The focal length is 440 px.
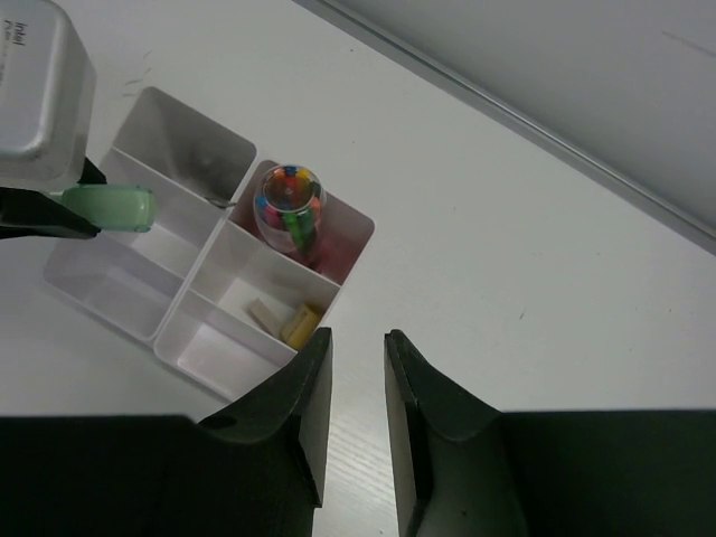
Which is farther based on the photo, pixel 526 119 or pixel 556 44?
pixel 526 119

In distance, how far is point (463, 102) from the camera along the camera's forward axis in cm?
54.3

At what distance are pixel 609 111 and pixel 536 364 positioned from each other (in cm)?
33.2

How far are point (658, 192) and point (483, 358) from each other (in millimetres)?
369

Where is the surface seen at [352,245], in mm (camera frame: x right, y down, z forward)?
(-10, -21, 331)

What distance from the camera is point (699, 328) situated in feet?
1.64

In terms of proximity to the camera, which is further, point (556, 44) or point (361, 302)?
point (556, 44)

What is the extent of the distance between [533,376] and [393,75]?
380 mm

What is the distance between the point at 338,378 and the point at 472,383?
0.424ft

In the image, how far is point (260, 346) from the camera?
35.5 centimetres

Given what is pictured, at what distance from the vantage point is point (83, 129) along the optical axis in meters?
0.12

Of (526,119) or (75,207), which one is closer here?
(75,207)

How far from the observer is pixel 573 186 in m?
0.53

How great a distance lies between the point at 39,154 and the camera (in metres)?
0.10

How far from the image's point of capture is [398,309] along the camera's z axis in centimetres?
42.9

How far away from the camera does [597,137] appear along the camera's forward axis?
0.57 metres

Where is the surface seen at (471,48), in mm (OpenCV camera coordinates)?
(135, -288, 558)

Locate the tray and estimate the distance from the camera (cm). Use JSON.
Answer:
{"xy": [112, 302], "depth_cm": 37.1}
